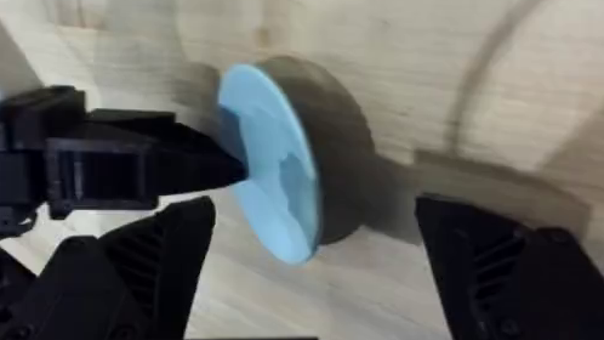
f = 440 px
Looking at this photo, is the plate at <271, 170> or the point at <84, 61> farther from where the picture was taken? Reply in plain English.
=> Farther: the point at <84, 61>
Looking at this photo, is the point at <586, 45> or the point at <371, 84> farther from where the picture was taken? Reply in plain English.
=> Farther: the point at <371, 84>
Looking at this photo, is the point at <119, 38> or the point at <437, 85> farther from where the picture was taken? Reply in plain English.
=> Farther: the point at <119, 38>
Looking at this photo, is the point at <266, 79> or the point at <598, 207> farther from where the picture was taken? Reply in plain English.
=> Farther: the point at <266, 79>
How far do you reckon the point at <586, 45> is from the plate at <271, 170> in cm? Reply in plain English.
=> About 16.2 cm apart.
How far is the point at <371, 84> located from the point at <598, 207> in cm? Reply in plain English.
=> The distance is about 11.0 cm.
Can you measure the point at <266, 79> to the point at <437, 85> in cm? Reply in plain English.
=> Estimated: 8.1 cm.
